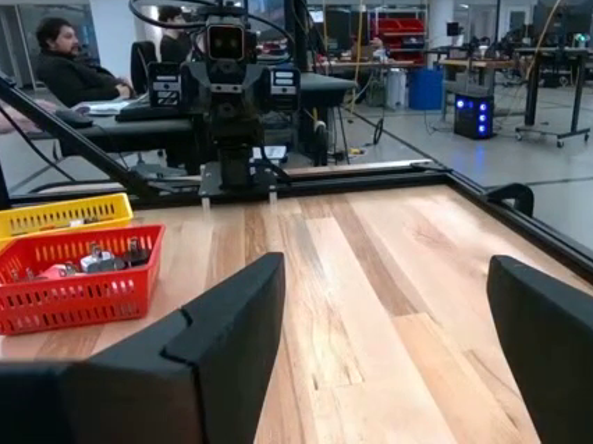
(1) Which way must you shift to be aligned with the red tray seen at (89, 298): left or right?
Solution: left
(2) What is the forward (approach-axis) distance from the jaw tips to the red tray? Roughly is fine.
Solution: 25 cm
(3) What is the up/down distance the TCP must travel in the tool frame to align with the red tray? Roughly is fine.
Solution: down: 17 cm
